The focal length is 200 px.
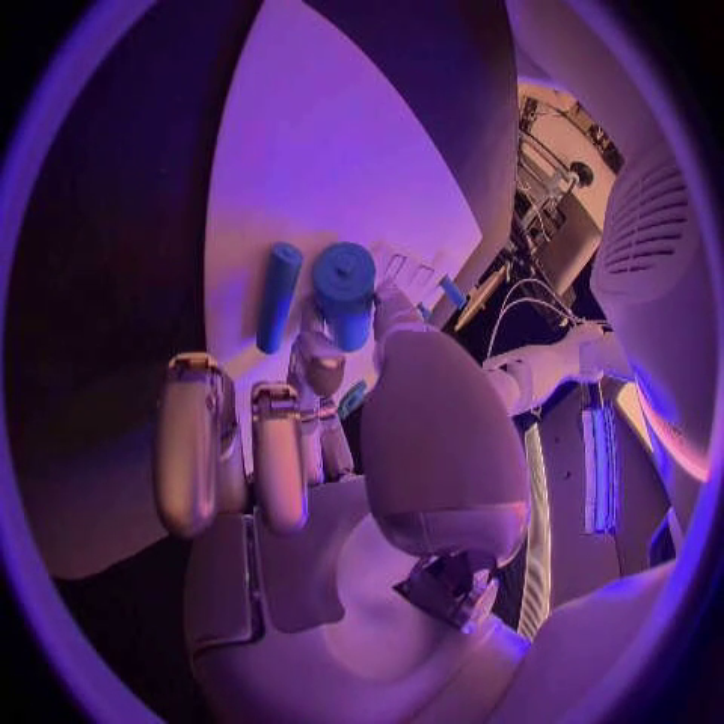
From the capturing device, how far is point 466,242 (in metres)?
0.254

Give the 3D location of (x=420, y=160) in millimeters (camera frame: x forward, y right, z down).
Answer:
(100, 40, -101)

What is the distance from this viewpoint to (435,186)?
126 millimetres

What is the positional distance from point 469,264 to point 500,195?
143mm

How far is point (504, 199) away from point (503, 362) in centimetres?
26.3

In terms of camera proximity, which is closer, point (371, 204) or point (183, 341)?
point (183, 341)

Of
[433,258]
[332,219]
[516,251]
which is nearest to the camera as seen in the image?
[332,219]

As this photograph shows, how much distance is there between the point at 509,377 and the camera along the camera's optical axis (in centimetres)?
34.3

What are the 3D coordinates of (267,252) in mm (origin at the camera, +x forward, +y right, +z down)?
(85, -42, -41)

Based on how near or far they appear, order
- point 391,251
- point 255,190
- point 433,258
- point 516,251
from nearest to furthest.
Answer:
point 255,190 → point 391,251 → point 433,258 → point 516,251

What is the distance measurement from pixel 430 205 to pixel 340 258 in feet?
0.310

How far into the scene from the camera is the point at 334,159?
72 millimetres

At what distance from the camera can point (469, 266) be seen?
0.366 metres

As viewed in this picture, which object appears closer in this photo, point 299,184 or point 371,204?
point 299,184

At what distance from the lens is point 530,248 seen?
521 mm

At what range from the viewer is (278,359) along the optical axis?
14.7 centimetres

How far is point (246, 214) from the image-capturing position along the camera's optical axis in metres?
0.066

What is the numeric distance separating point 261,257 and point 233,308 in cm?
2.6

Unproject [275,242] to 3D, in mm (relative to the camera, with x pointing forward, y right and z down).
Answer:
(84, -38, -44)

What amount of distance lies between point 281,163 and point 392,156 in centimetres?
6.2

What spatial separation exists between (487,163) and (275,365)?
0.262m

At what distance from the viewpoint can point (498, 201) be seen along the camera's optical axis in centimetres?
24.0

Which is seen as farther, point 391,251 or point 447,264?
point 447,264
